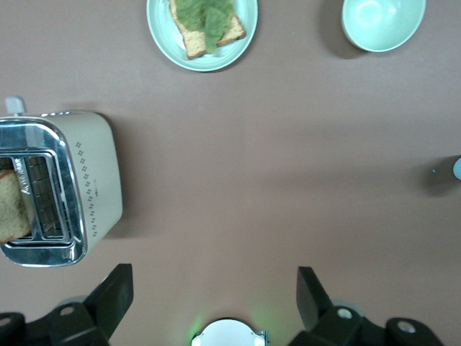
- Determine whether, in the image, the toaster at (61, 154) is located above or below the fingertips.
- above
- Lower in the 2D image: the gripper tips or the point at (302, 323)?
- the point at (302, 323)
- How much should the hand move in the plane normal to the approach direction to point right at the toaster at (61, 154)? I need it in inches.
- left: 9.8 inches, up: 2.8 inches
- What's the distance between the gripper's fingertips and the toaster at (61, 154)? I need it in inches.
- about 14.5 inches
